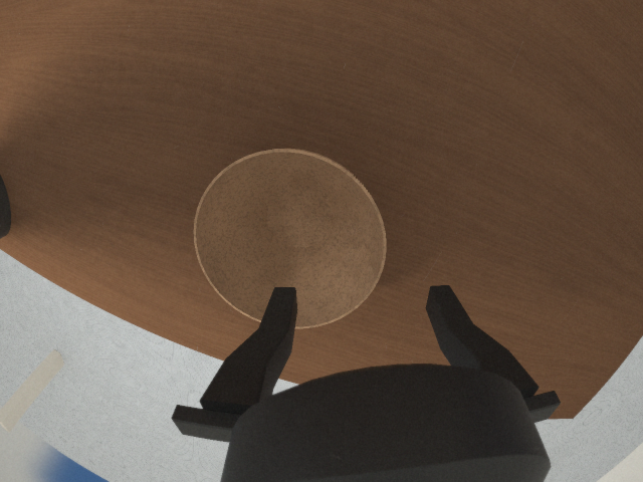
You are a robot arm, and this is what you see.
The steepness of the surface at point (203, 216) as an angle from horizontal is 82 deg.
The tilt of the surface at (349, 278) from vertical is 27 deg.
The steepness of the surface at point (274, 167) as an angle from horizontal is 55 deg.
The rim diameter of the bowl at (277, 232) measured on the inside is 3.8 inches.
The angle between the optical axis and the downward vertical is 24 deg.
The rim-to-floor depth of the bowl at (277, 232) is 1.9 inches.
